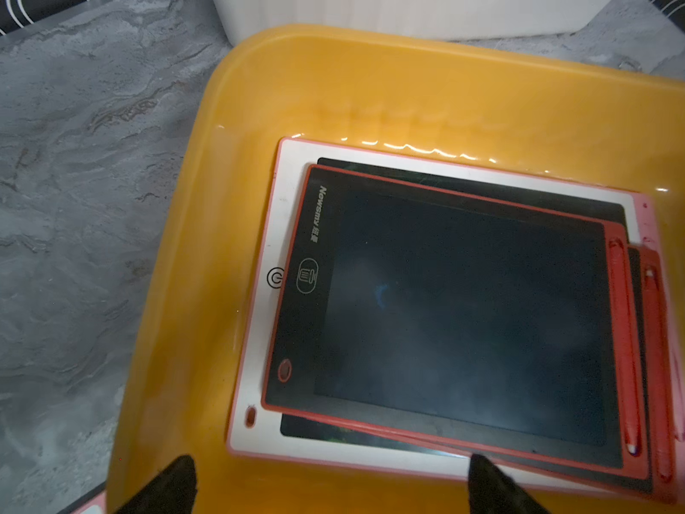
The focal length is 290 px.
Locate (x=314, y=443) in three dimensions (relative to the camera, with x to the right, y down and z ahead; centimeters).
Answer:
(-1.7, 9.9, 16.7)

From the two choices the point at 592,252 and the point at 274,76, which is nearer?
the point at 274,76

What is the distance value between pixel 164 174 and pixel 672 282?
327 mm

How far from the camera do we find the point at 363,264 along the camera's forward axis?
17.2 centimetres

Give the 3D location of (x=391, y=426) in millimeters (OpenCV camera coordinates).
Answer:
(28, 90, 167)

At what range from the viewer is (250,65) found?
134mm

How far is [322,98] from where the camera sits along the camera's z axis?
16.2 cm

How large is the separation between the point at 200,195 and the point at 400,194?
0.112 metres

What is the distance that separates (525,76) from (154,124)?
21.5 centimetres

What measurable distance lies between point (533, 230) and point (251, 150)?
0.179 metres

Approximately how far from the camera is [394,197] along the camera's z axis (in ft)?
0.580

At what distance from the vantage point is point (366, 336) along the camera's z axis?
168 mm

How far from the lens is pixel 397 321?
170mm

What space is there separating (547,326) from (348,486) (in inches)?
5.69

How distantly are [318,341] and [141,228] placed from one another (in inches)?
5.01

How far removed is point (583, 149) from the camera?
17.8 cm

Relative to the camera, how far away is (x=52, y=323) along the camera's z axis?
169mm

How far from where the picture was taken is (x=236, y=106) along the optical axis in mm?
140

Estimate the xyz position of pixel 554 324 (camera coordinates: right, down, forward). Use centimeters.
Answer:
(12.8, 3.8, 17.7)
